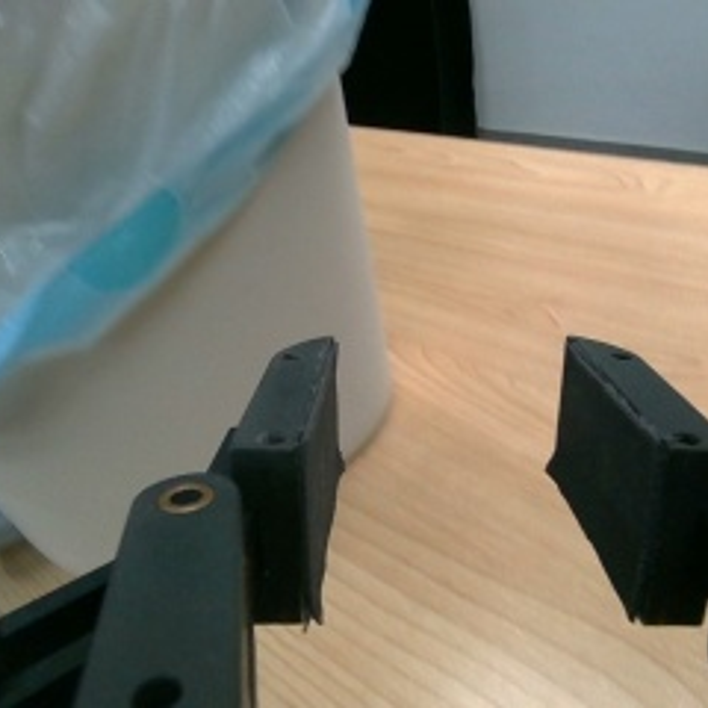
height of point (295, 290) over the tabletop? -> Its height is 10.0 cm.
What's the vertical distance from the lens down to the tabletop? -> It's 21.8 cm up.
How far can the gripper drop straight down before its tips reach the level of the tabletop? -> I'd estimate 14.1 cm.
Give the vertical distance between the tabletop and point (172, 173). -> It's 16.1 cm up.
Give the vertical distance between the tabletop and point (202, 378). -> Its height is 8.8 cm.
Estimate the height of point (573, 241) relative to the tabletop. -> Its height is 0.0 cm.
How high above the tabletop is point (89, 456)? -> It's 7.5 cm up.
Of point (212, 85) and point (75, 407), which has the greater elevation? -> Point (212, 85) is higher.
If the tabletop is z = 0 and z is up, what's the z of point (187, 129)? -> It's 16.9 cm up.
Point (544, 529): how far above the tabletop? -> Its height is 0.0 cm.
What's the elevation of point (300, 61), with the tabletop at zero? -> It's 17.5 cm up.
